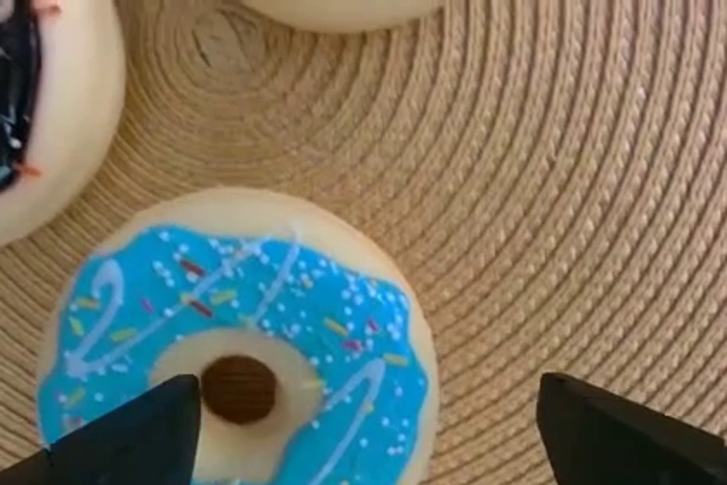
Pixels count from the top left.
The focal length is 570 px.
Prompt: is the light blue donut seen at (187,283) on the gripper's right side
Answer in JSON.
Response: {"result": false}

